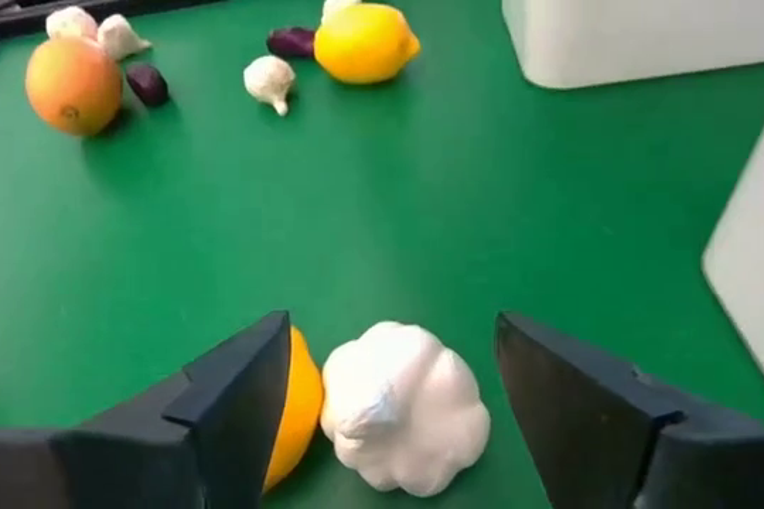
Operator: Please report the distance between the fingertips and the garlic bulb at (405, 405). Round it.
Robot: 4 cm
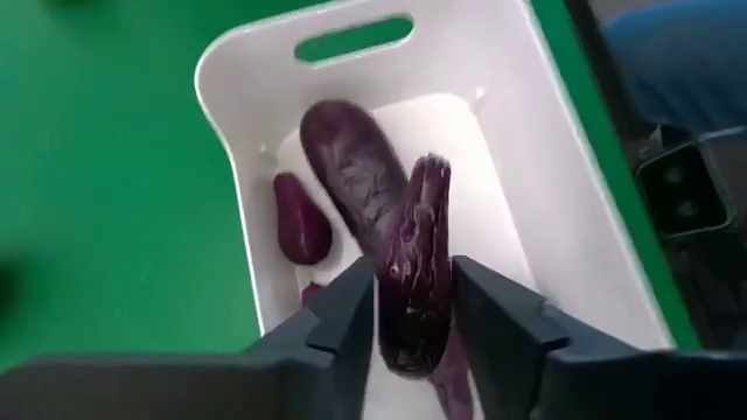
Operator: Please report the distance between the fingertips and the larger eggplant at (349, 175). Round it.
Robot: 8 cm
